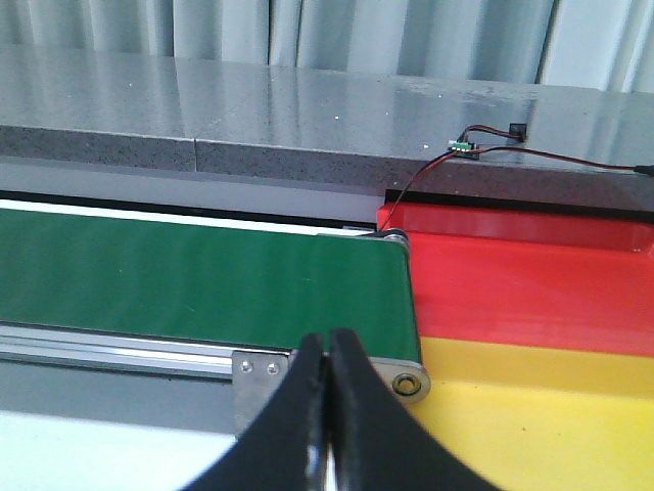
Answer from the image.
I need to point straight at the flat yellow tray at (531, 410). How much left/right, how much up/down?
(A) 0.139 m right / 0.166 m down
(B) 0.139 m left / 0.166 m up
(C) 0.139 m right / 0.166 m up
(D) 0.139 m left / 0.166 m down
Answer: (A)
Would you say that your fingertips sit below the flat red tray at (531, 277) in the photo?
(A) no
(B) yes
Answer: (B)
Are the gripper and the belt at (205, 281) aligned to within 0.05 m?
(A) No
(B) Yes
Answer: (A)
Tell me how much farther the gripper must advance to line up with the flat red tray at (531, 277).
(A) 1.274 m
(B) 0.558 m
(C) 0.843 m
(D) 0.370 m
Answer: (D)
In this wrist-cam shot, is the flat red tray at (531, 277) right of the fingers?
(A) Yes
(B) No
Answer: (A)
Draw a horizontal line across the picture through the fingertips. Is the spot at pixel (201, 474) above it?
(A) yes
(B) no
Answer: (B)
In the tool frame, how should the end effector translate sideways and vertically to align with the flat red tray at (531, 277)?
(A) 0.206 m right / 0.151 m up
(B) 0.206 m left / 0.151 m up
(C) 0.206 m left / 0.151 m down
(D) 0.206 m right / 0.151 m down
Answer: (D)
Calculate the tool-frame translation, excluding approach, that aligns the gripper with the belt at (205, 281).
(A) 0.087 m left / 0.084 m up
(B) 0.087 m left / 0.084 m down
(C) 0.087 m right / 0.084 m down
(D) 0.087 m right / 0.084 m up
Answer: (B)
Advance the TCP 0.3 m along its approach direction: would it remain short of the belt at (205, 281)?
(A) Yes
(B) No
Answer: (B)
